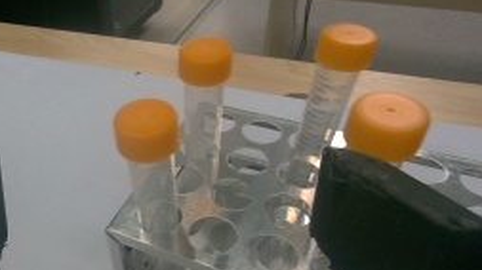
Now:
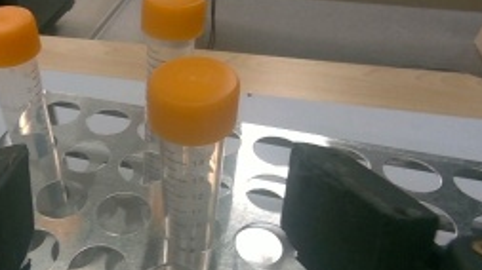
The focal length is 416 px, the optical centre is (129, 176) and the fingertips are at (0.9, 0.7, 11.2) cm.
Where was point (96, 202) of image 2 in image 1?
[262, 199]
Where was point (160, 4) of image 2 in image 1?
[340, 41]
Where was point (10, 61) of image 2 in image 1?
[208, 81]
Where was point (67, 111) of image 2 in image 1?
[225, 121]
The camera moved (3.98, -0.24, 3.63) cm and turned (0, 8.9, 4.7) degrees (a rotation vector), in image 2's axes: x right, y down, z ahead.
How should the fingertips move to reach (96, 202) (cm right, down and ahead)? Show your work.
Same point in image 1: (262, 199)
Lens distortion: small
Corrected for the turn = (262, 199) rotated by (0, -8.9, -4.7) degrees = (195, 190)
Parallax in x = 195 − 96 = 99 px
Pixels from centre = 195 − 129 = 66 px
Depth = (focal length × move right − pixels from centre × move ahead) / parallax = (416 × 3.98 − 66 × 3.63) / 99 = (1655.68 − 239.58) / 99 = 1416.1 / 99 = 14.3 cm
Right of the camera = (x − centre x) × depth / focal length = (96 − 129) × 14.3 / 416 = -1.1 cm
Down from the camera = (y − centre y) × depth / focal length = (202 − 176) × 14.3 / 416 = 0.9 cm
Offset = (right, down, depth) − fingertips = (-1.1, 0.9, 14.3) − (0.9, 0.7, 11.2) = (-2.0, 0.2, 3.1) cm
Between the fingers? no
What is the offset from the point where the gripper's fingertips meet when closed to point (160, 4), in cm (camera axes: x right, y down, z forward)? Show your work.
Same point in image 1: (340, 41)
Lens distortion: small
Corrected for the turn = (340, 41) rotated by (0, -8.9, -4.7) degrees = (253, 36)
Parallax in x = 253 − 160 = 93 px
Pixels from centre = 253 − 129 = 124 px
Depth = (focal length × move right − pixels from centre × move ahead) / parallax = (416 × 3.98 − 124 × 3.63) / 93 = (1655.68 − 450.12) / 93 = 1205.56 / 93 = 13.0 cm
Right of the camera = (x − centre x) × depth / focal length = (160 − 129) × 13.0 / 416 = 1.0 cm
Down from the camera = (y − centre y) × depth / focal length = (4 − 176) × 13.0 / 416 = -5.4 cm
Offset = (right, down, depth) − fingertips = (1.0, -5.4, 13.0) − (0.9, 0.7, 11.2) = (0.1, -6.1, 1.8) cm
Between the fingers? no
